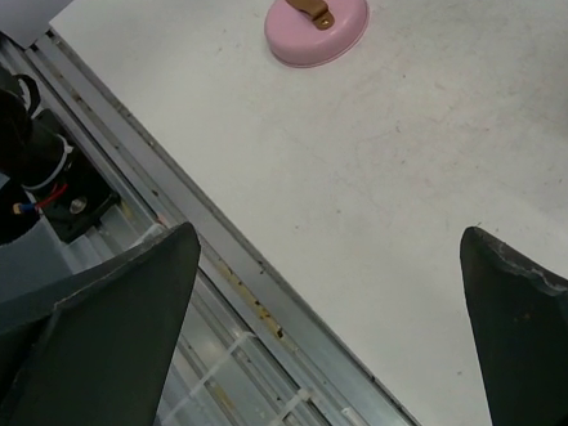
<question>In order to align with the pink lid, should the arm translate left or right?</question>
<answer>Left for the pink lid.</answer>
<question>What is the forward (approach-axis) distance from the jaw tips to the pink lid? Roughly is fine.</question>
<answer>Around 335 millimetres forward.</answer>
